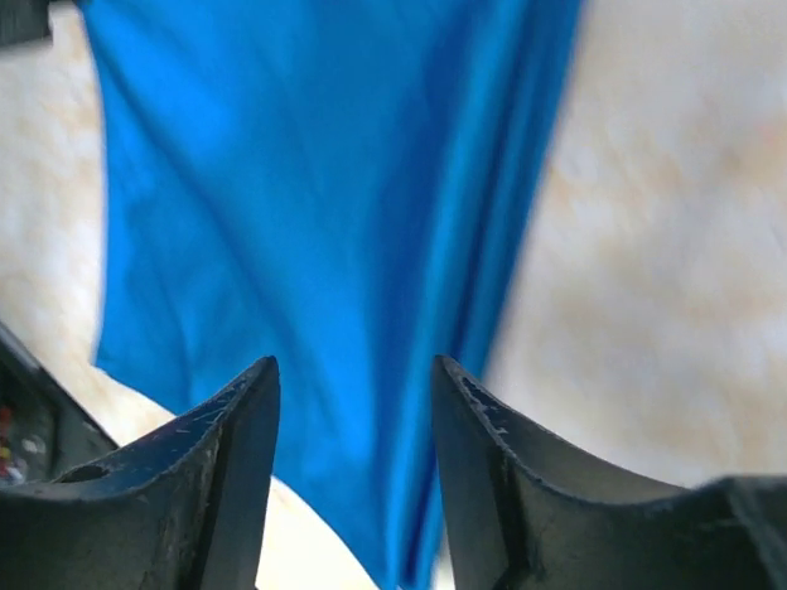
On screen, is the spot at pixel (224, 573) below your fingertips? Yes.
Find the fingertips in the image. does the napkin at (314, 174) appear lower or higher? Higher.
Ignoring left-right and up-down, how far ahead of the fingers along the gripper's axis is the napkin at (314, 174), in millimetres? 104 millimetres.
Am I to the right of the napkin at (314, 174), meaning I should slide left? Yes.
